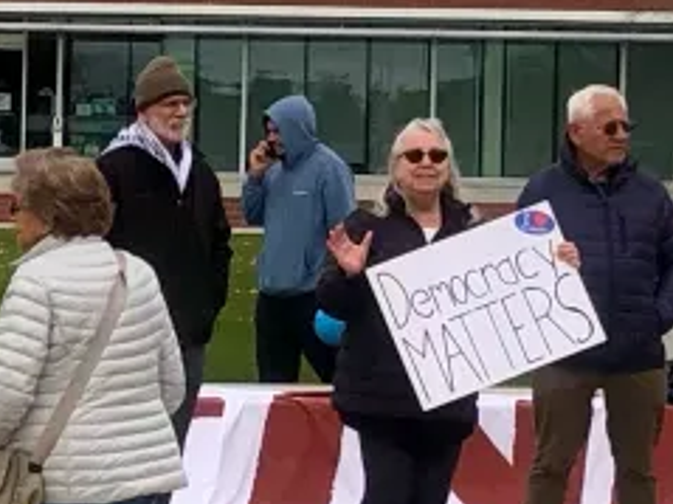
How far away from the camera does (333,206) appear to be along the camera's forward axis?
32.6 ft

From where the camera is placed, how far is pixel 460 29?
153 feet

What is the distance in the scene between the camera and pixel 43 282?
601cm

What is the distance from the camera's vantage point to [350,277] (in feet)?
26.1

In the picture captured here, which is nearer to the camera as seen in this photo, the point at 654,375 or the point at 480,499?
the point at 654,375

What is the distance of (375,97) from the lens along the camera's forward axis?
47430 millimetres

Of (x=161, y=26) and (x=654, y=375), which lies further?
(x=161, y=26)

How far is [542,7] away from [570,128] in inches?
1500

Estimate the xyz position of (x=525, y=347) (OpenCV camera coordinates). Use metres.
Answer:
(0.68, 0.35, 8.06)

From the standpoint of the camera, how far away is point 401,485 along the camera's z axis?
799 centimetres

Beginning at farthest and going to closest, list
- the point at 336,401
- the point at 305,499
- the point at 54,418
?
the point at 305,499
the point at 336,401
the point at 54,418

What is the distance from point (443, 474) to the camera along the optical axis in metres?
8.12

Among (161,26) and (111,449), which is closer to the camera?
(111,449)

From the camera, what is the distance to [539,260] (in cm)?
812

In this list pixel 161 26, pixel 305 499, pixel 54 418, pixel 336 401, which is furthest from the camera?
pixel 161 26

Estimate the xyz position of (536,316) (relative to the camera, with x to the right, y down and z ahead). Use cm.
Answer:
(72, 23, 808)

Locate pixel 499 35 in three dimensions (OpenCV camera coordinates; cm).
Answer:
(339, -449, 4637)

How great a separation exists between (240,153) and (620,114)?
131ft

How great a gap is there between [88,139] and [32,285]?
42358 mm

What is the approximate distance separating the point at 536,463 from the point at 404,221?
1.15 m

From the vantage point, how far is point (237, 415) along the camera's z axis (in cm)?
1068

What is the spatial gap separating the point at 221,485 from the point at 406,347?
3092 millimetres

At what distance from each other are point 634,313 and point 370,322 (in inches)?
42.3
